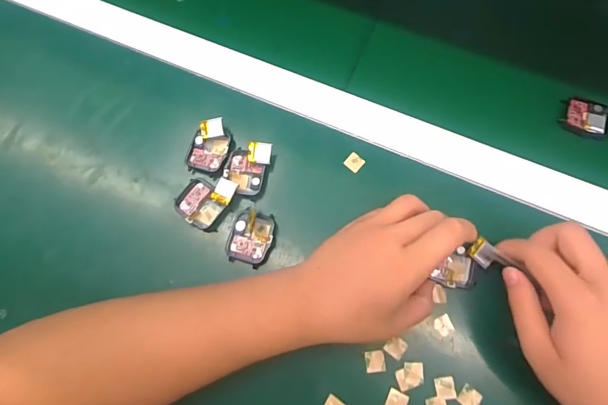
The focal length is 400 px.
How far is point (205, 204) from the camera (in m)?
0.367
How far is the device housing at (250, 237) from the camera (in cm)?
36.7
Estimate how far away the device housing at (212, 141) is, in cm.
39.4
